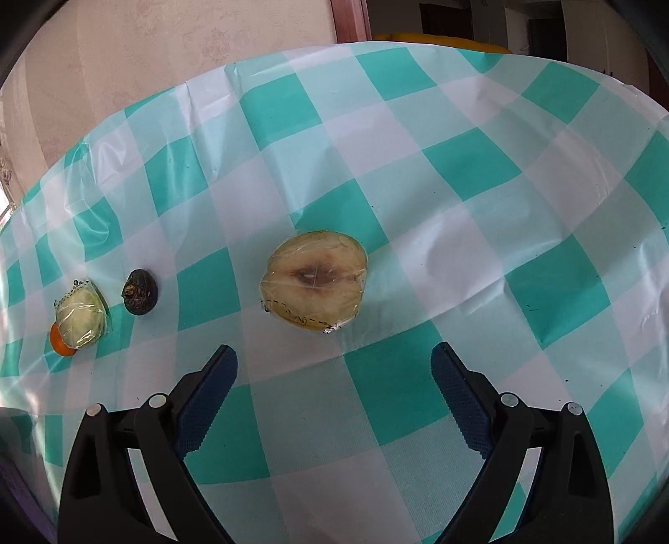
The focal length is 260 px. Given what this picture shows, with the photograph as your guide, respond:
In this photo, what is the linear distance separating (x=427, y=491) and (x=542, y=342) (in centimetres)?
10.8

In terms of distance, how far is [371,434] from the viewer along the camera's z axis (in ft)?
0.352

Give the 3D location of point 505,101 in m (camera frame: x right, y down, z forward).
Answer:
(0.139, -0.145, 0.140)

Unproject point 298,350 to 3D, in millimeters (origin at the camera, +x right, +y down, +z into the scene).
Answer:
(-22, 42, 144)

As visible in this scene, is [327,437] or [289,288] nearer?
[327,437]

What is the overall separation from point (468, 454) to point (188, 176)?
0.274 metres

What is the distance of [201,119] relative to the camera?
16.9 centimetres

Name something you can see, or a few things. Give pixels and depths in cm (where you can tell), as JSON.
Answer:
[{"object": "orange", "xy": [61, 343]}, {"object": "dark fruit", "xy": [140, 291], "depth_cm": 17.0}, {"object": "green fruit", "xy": [82, 320]}]

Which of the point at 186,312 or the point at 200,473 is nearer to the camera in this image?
the point at 200,473

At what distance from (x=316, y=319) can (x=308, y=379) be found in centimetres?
3.3

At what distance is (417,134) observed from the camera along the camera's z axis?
171mm

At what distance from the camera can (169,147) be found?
0.172 meters

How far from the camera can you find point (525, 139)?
12.9cm

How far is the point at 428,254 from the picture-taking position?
155 mm

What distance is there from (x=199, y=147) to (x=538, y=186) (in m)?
0.262

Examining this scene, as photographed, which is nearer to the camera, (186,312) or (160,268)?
(186,312)

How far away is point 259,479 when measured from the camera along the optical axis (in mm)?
95

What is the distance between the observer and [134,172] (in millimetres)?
170
